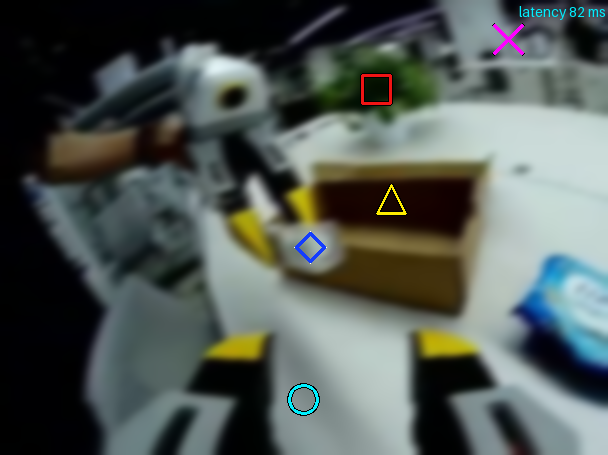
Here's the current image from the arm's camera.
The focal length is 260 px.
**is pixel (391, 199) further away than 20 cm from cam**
yes

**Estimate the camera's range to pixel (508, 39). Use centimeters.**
281.4 cm

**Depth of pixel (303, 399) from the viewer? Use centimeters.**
23.4 cm

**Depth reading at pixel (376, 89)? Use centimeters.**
62.3 cm

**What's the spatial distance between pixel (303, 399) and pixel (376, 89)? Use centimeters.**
70.9 cm

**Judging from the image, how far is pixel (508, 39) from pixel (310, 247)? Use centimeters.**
586.7 cm

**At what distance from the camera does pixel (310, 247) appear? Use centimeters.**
15.4 cm

